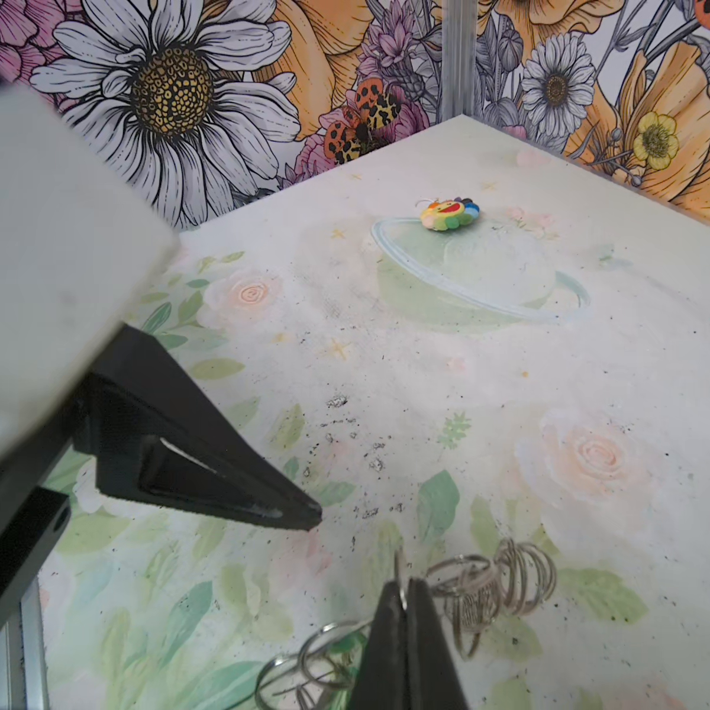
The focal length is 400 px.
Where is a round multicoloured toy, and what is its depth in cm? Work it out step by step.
Pixel: (445, 215)
Opposite edges: (421, 219), (479, 209)
Apparent size = sqrt((479 - 421)^2 + (219 - 209)^2) = 59 px
Real size: about 7.2 cm
Depth = focal length * real size / apparent size = 400 * 7.2 / 59 = 48.8 cm
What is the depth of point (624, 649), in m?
0.23
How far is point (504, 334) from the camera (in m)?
0.39
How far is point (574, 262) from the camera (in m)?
0.44
